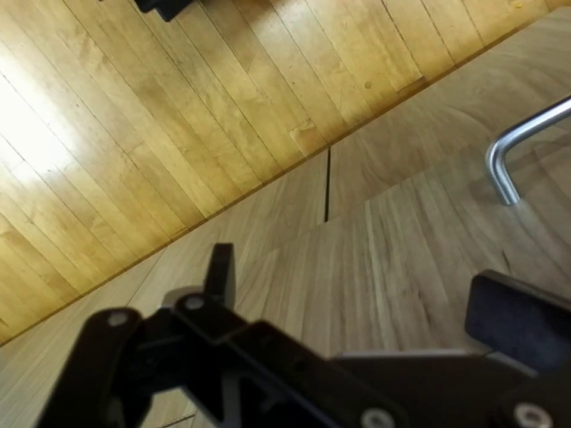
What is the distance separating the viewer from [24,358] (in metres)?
0.940

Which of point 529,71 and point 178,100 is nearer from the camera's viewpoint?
point 529,71

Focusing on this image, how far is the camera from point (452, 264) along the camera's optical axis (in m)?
0.335

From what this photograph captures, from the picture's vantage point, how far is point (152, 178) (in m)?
1.019

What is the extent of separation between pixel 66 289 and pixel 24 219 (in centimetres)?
22.4

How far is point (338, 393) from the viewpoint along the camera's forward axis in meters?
0.074

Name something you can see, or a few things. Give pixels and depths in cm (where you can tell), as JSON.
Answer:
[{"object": "wooden drawer", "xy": [408, 255], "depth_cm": 38.2}, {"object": "metal handle", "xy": [569, 109]}]

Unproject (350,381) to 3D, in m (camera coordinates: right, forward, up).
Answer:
(0.011, 0.077, -0.029)

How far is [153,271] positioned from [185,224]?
0.200 metres

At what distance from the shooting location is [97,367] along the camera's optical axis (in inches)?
3.43

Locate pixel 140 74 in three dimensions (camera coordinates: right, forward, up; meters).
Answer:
(-0.311, 0.914, 0.298)

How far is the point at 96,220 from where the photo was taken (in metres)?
1.089

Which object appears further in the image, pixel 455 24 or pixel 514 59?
pixel 455 24

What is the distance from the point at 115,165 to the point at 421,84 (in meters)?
0.702

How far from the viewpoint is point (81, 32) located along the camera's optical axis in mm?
888

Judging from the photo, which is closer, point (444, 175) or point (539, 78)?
point (444, 175)

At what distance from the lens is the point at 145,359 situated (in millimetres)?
103

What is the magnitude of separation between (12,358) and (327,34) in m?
1.031
